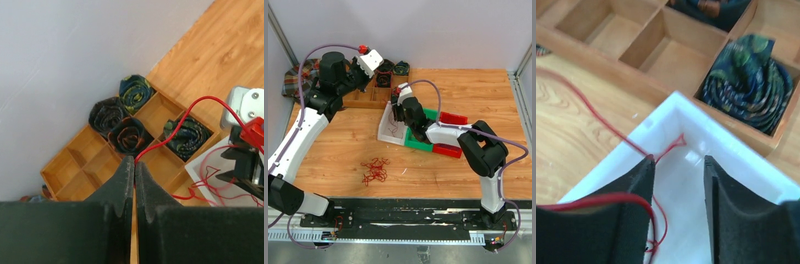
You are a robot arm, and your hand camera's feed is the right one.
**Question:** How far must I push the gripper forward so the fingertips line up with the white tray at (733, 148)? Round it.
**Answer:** Roughly 2 cm.

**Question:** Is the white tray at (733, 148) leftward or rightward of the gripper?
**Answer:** Right.

